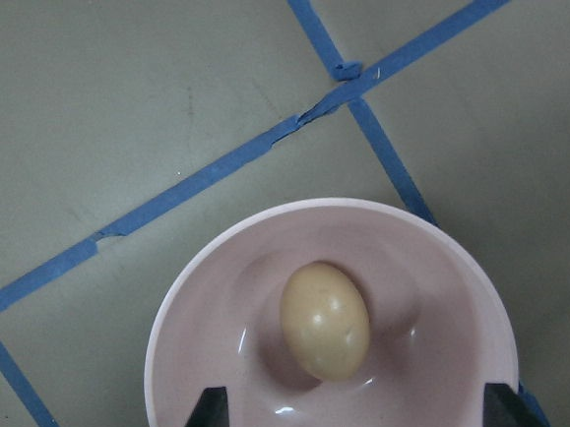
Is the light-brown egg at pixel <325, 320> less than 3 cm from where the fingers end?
no
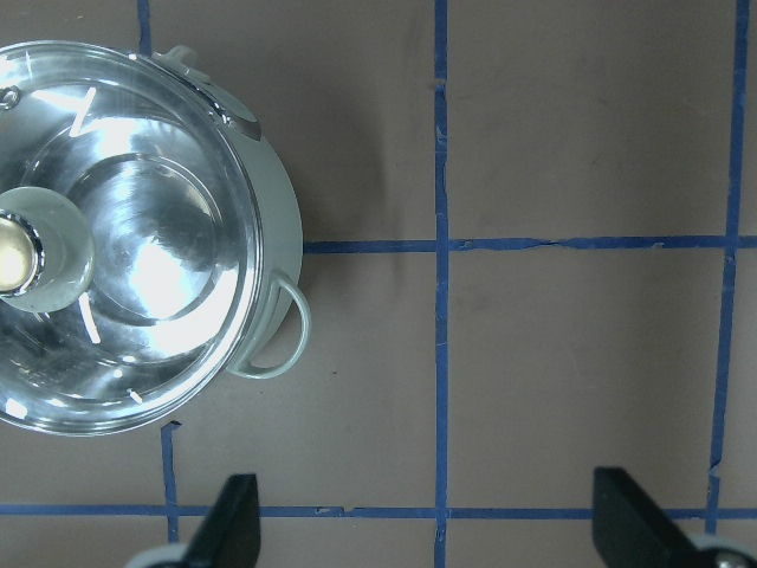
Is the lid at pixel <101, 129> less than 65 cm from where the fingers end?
yes
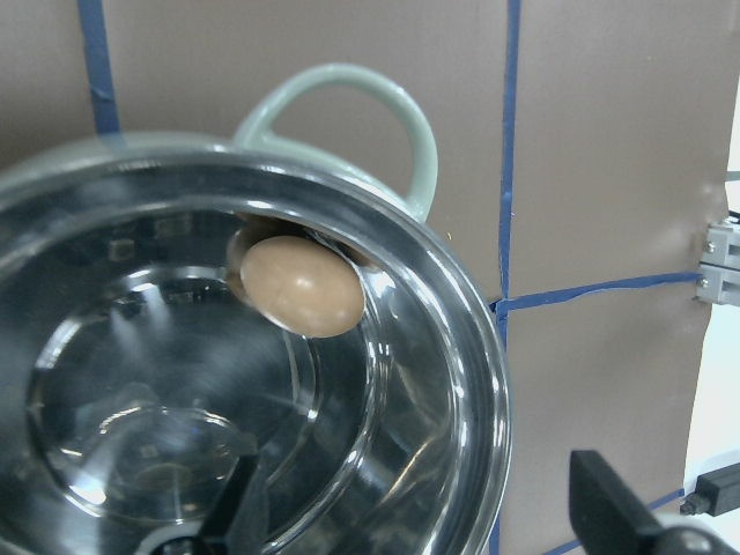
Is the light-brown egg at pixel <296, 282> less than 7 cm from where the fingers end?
no
